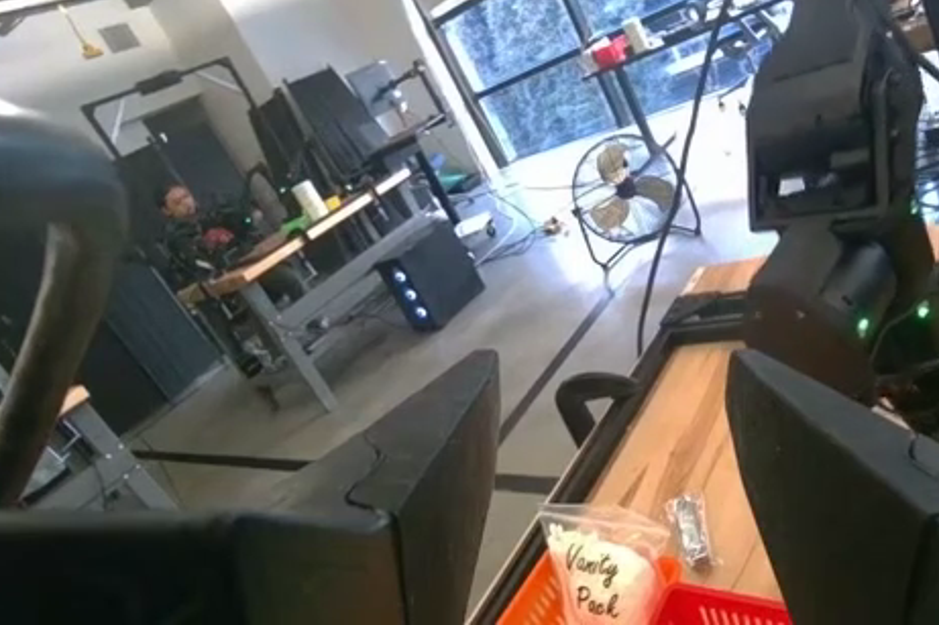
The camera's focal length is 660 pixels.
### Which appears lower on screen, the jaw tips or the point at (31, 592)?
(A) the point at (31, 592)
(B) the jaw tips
A

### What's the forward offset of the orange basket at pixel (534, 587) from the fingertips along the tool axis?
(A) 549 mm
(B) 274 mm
B

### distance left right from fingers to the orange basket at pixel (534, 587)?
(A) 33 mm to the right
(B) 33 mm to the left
B

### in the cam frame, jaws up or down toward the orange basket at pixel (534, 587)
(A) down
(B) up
A

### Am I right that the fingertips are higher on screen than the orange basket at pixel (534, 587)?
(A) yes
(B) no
A

